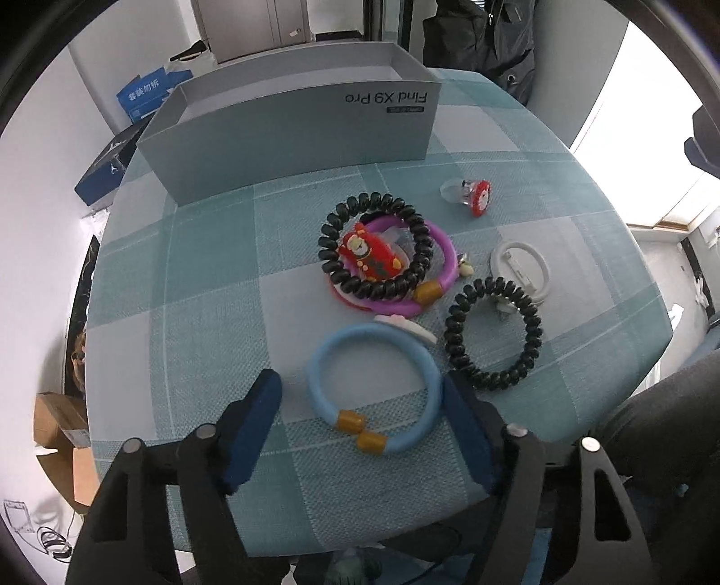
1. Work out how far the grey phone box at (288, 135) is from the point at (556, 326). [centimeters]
Around 18.7 cm
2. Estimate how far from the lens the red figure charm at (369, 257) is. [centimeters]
Around 11.5 cm
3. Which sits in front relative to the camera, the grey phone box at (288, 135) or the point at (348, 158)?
The grey phone box at (288, 135)
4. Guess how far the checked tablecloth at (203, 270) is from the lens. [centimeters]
Around 13.9 cm
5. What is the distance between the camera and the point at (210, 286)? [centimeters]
Around 13.5 cm
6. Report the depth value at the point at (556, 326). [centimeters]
Around 12.7 cm
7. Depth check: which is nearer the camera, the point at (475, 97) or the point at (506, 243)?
The point at (506, 243)
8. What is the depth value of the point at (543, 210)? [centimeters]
Around 15.6 cm
